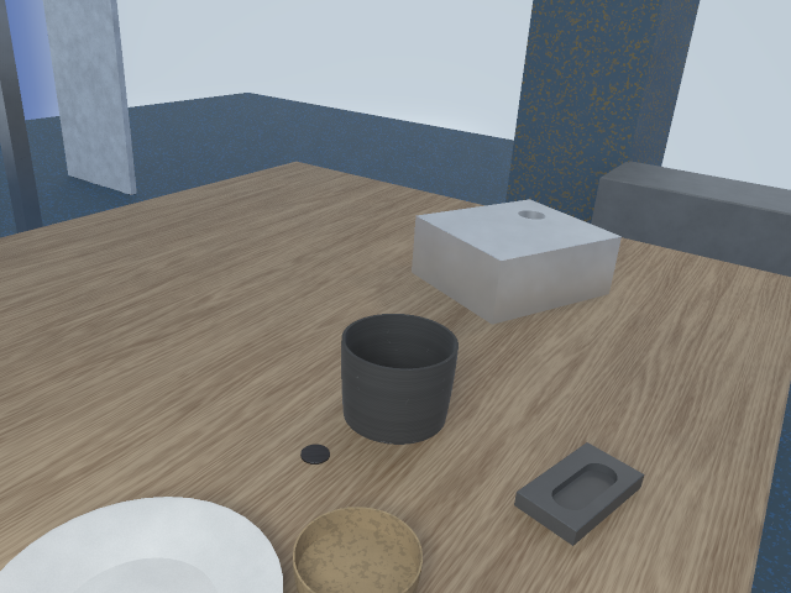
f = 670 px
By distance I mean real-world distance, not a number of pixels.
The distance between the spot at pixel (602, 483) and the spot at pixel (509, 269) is 251 millimetres.
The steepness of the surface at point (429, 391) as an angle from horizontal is 88 deg.
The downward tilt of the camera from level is 25 deg.
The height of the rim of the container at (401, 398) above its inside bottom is 61 millimetres.
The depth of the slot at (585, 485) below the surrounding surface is 6 millimetres.
